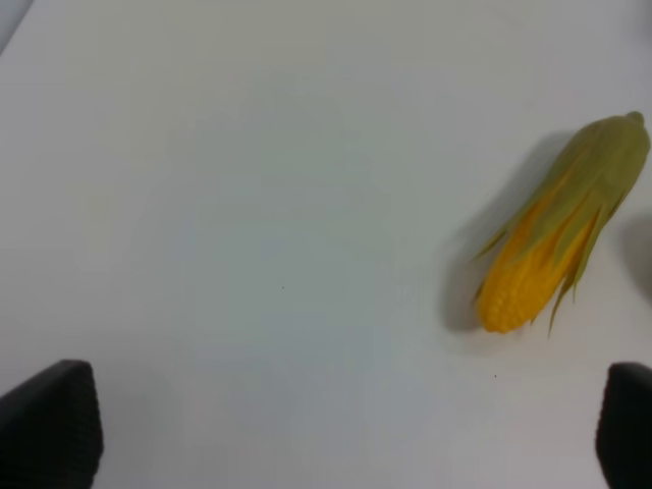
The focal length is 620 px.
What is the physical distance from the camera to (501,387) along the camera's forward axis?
1.246ft

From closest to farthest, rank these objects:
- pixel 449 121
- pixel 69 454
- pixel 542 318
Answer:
1. pixel 69 454
2. pixel 542 318
3. pixel 449 121

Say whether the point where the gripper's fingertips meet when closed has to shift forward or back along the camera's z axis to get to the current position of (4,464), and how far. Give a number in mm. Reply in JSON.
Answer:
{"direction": "back", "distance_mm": 33}

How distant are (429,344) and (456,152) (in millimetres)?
151

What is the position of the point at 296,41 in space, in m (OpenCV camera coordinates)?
(-0.028, -0.164, 0.492)

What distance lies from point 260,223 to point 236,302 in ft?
0.196

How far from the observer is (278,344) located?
381 mm

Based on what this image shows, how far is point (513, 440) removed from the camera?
14.31 inches

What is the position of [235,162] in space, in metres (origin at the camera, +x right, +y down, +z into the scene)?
(-0.068, -0.061, 0.440)

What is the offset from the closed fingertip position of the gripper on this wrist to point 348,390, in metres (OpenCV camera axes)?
(0.007, 0.055, 0.246)

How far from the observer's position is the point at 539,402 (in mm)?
377

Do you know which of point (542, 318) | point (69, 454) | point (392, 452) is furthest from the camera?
point (542, 318)

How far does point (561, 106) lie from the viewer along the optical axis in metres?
0.481

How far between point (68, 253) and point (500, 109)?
1.070 ft

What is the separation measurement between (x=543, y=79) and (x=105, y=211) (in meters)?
0.344

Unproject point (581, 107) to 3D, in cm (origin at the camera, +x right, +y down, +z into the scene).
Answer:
(19.3, -10.9, 48.2)

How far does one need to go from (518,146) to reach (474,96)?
2.08 inches

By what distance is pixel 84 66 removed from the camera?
1.526 ft

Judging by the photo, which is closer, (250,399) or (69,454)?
(69,454)

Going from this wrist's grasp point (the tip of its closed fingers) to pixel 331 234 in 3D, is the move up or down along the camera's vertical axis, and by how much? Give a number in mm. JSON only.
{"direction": "up", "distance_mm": 39}

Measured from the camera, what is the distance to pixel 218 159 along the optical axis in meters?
0.440

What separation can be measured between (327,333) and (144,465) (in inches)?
5.04

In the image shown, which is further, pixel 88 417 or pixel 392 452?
pixel 392 452

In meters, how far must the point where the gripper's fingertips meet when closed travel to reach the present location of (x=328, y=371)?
0.256

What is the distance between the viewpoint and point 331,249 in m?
0.417

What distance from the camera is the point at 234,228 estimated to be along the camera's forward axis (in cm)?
41.8

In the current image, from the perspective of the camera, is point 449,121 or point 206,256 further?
point 449,121
